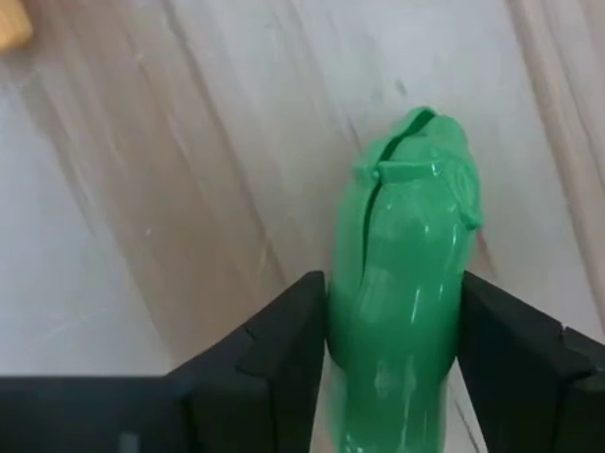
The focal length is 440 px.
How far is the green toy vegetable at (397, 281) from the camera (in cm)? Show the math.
True span ≈ 2.6 cm
Opposite edges: (330, 273), (460, 289)
Apparent span = √((460 - 330)² + (289 - 273)²) = 131 px
Depth = focal length · true span / apparent span = 440 · 2.6 / 131 = 8.7 cm
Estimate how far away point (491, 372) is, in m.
0.08
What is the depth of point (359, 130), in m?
0.11
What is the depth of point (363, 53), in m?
0.11
